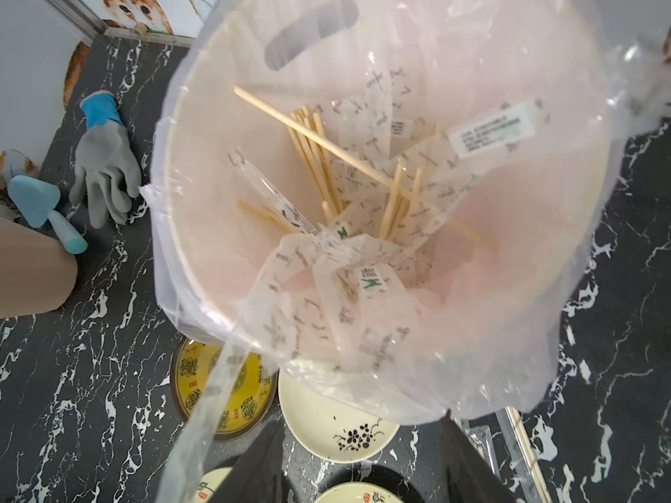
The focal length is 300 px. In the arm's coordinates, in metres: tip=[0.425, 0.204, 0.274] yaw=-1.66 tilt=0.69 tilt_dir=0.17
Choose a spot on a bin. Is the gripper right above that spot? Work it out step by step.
Bin: at (207, 172)
Where the gripper would land: (387, 419)
Error right in the picture ≈ -0.095 m
Error up in the picture ≈ 0.107 m
Picture right, in the arm's axes = (cos(yaw), sin(yaw)) = (cos(-1.66), sin(-1.66)) = (-0.089, -0.996)
Picture up, in the arm's axes = (-sin(yaw), cos(yaw)) = (0.996, -0.089)
Move = error right * picture right + error up * picture up = -0.095 * (-0.089, -0.996) + 0.107 * (0.996, -0.089) = (0.115, 0.085) m
Goal = tip + move = (0.425, 0.204) + (0.115, 0.085) = (0.540, 0.289) m
Distance to move = sqrt(0.115^2 + 0.085^2) = 0.143 m
Lined up (within 0.02 m)? 0.143 >= 0.02, so no
